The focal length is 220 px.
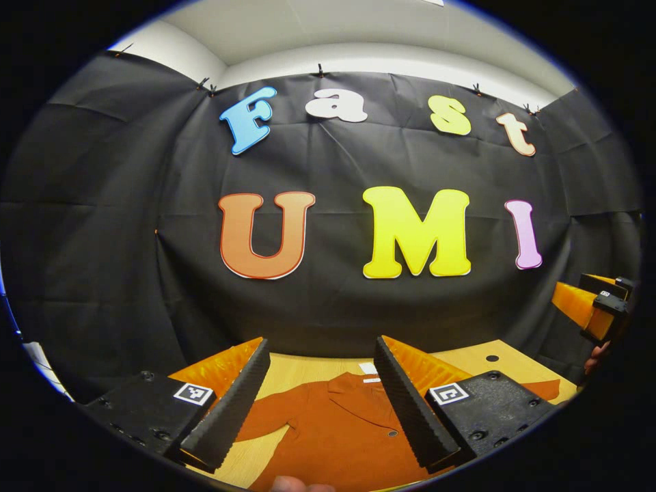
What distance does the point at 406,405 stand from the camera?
7.1cm

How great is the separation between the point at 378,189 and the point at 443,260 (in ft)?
1.02

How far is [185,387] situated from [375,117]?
2.990 ft

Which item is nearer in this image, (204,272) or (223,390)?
(223,390)

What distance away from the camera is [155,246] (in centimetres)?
62.4

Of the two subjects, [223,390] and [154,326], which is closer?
[223,390]

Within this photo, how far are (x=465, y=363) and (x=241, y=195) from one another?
0.99 m

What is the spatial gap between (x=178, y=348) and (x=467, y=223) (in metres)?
1.15

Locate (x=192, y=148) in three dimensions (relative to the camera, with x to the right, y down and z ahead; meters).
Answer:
(-0.535, -0.442, 0.663)

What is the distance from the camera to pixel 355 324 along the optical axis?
0.62m

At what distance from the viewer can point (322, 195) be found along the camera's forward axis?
2.168 ft

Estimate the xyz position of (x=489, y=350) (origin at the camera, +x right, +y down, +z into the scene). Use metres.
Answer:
(0.609, 0.441, 0.559)

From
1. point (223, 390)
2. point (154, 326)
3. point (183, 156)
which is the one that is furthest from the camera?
point (183, 156)

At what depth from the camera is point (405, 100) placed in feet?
2.22

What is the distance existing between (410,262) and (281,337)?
49.1 centimetres

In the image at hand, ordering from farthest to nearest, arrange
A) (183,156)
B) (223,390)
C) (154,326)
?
1. (183,156)
2. (154,326)
3. (223,390)

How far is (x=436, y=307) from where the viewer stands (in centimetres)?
58.9

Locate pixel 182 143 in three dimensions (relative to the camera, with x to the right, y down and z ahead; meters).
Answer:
(-0.582, -0.475, 0.643)

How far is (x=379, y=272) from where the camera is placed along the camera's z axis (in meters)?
0.61

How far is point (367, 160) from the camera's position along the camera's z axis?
0.65 meters

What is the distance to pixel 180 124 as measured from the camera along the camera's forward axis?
615mm

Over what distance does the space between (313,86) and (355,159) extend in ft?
1.67

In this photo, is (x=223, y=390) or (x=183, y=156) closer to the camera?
(x=223, y=390)
